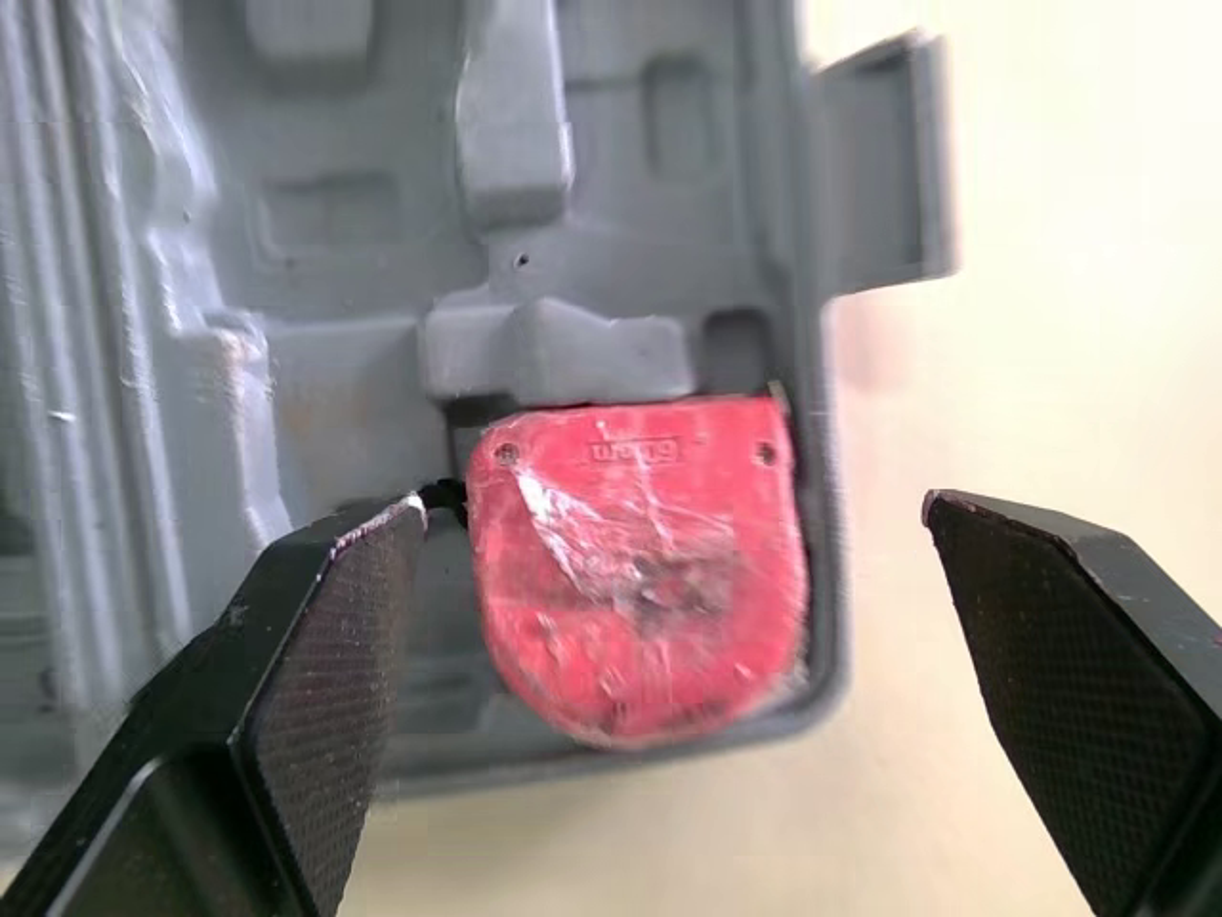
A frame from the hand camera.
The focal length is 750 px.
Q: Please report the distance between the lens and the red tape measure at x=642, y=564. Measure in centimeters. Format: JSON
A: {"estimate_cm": 12.5}
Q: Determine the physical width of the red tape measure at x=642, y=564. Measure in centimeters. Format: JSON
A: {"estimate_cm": 5.6}
